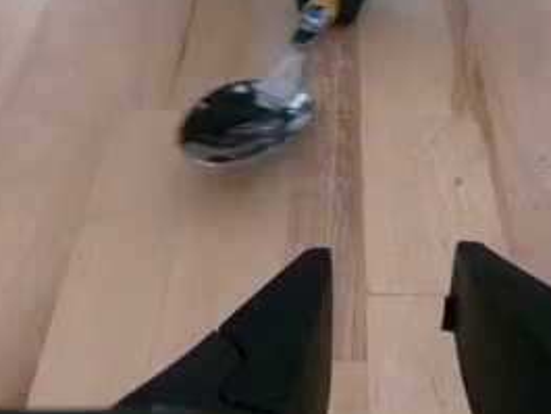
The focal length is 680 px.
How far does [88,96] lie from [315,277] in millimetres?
197

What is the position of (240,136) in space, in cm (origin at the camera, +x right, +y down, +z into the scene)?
(-1.1, -2.3, 22.1)

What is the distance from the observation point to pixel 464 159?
23.0 centimetres

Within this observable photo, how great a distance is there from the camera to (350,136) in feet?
0.79

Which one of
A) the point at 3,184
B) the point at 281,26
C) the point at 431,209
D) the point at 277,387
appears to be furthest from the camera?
the point at 281,26

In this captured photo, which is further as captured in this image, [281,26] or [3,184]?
[281,26]

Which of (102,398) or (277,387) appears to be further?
(102,398)

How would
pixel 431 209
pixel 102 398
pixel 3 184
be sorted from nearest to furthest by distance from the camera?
pixel 102 398, pixel 431 209, pixel 3 184

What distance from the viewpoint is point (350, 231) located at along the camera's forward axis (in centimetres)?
21.6

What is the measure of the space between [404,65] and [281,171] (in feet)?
0.23

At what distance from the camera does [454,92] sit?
25.0cm

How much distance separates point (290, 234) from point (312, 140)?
0.135ft

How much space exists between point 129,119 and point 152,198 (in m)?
0.04

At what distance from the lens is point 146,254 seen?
8.59 inches

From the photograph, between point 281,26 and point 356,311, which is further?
point 281,26

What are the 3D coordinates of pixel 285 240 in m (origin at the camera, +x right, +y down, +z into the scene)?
(0.004, 0.010, 0.217)

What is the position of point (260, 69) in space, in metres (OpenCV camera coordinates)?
(-0.005, -0.055, 0.266)

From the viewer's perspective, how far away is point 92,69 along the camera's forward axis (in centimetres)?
27.3

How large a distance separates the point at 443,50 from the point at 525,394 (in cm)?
21.0

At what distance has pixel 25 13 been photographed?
30.0 cm

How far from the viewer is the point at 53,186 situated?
0.24m

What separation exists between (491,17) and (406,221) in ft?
0.37

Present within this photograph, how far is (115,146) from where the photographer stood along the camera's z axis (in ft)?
0.81
